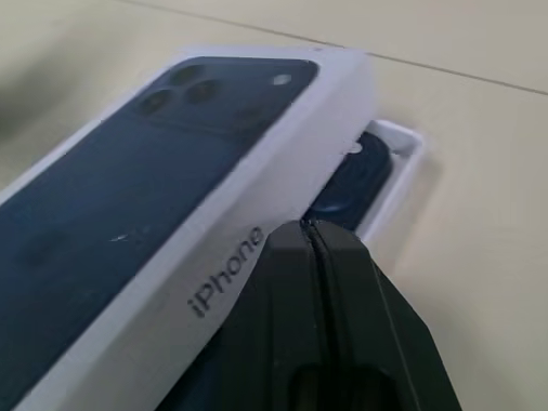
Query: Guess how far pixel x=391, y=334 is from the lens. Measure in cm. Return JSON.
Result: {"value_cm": 6.1}
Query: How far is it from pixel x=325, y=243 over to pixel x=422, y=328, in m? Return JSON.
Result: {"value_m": 0.022}
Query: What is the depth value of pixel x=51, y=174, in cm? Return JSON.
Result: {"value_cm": 13.6}
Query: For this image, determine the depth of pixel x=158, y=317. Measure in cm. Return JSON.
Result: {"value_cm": 8.6}
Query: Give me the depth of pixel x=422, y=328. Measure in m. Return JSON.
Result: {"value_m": 0.065}
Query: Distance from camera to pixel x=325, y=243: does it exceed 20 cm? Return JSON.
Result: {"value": false}
